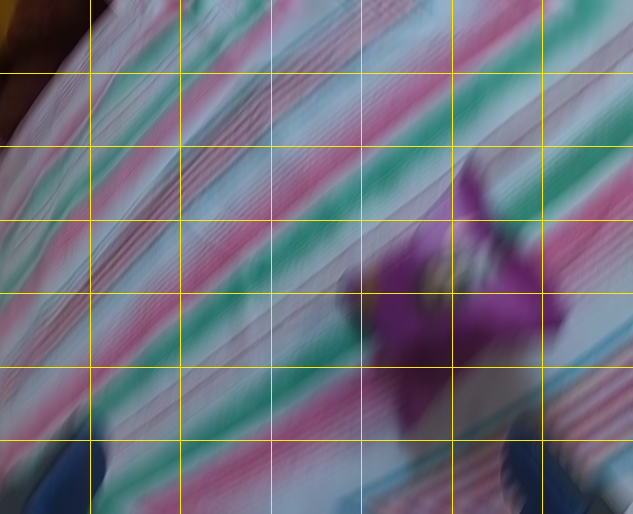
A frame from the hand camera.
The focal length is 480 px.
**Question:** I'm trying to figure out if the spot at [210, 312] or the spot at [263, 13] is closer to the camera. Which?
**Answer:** spot at [210, 312]

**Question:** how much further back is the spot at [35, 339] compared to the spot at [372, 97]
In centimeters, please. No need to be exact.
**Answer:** 9

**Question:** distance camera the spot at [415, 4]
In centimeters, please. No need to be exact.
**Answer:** 19

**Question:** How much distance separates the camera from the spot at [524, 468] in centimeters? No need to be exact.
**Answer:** 10

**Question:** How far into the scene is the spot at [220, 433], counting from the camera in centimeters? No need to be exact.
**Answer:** 19

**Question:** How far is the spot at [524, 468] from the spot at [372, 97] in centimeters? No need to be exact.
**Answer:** 15

